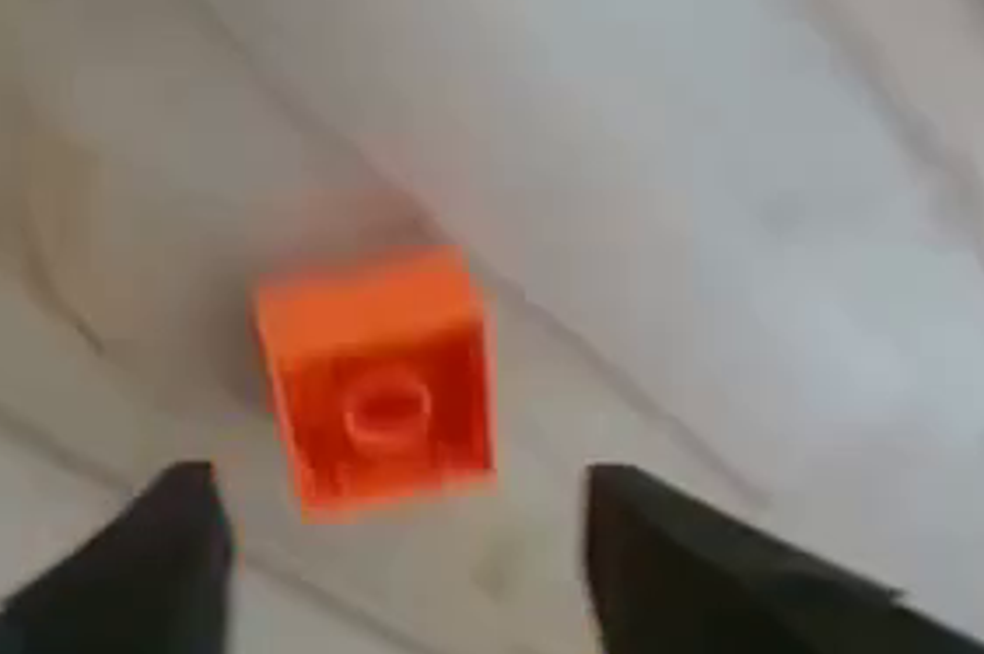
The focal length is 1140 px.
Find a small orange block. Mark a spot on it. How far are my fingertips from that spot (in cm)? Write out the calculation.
Where the fingertips would meet: at (435, 517), depth ≈ 10.9 cm
Small orange block: at (376, 382), depth ≈ 17.3 cm
Forward = object depth - fingertip depth = 17.3 - 10.9 = 6.4 cm
Right of the fingertips ≈ -0.3 cm
Down from the fingertips ≈ -1.0 cm
Total distance = √(forward² + right² + down²) = √(6.4² + (-0.3)² + (-1.0)²) = 6.5 cm
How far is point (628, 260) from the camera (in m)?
0.195
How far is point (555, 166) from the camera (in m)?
0.181
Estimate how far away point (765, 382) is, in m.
0.218
